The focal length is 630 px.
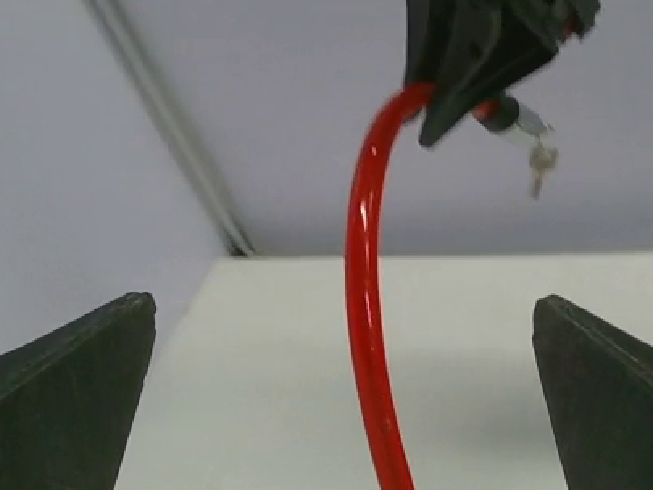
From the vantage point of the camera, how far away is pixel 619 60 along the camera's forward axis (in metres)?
0.601

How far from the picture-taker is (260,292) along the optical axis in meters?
0.854

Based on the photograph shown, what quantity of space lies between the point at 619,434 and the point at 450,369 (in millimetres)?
580

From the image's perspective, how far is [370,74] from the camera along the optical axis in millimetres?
708

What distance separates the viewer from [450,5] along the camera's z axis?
0.259 meters

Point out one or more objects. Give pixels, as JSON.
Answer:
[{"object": "cable", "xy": [360, 269]}, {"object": "small key", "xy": [540, 163]}]

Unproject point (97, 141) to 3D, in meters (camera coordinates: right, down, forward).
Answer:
(-0.266, -0.122, 0.739)

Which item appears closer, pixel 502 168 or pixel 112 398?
pixel 112 398

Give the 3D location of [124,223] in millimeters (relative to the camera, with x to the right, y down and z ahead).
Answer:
(-247, -27, 780)

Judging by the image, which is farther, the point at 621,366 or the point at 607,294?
the point at 607,294

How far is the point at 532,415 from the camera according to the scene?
1.960 feet

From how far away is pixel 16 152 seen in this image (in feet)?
2.107

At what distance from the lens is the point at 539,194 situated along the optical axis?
75.0cm

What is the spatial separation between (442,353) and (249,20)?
43.1 cm

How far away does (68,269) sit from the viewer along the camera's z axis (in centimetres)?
70.2

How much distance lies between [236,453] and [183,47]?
47.7 centimetres

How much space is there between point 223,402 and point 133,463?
117 mm

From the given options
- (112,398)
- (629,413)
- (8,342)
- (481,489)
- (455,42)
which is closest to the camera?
(629,413)
